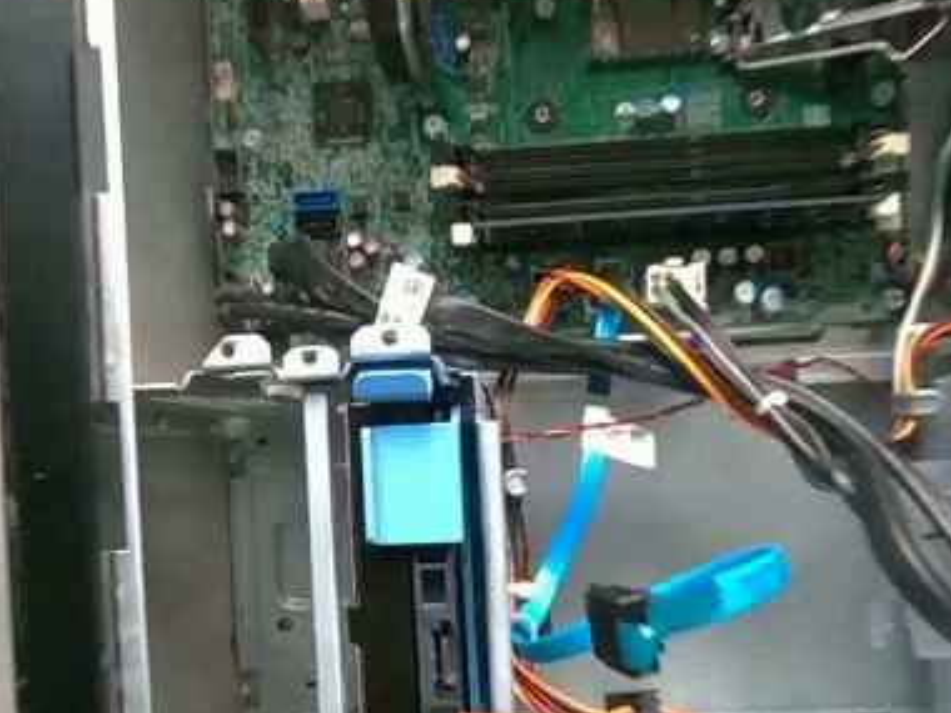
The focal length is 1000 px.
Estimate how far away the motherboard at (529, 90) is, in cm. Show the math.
Physical size ≈ 24.3 cm
Opposite edges: (211, 90), (902, 90)
Size in the image = 902 - 211 = 691 px
Depth = focal length · physical size / size in the image = 1000 · 24.3 / 691 = 35.2 cm
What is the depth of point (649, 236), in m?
0.34
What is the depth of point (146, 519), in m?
0.28
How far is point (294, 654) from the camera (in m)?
0.38
